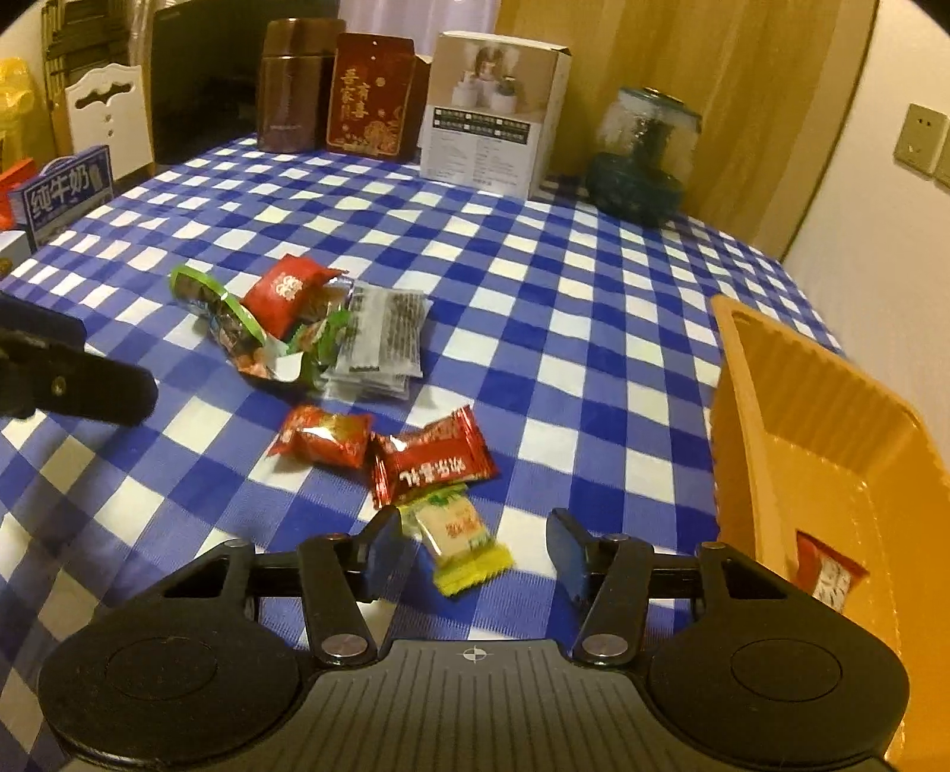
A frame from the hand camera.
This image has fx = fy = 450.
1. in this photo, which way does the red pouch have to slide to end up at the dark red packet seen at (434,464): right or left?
Right
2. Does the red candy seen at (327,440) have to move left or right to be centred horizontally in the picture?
Right
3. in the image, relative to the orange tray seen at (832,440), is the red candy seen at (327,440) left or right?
Left
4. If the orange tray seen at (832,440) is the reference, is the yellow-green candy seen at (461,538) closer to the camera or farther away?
Closer
